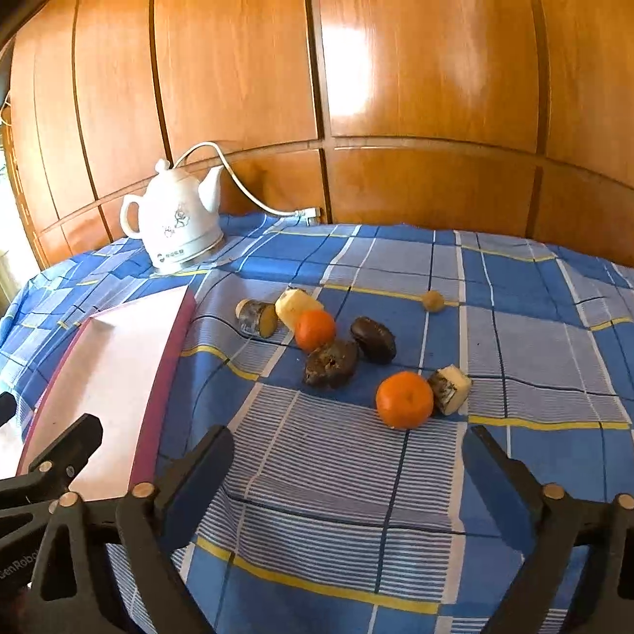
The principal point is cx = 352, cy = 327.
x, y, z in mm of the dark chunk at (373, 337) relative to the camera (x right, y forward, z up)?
(22, 248, 3)
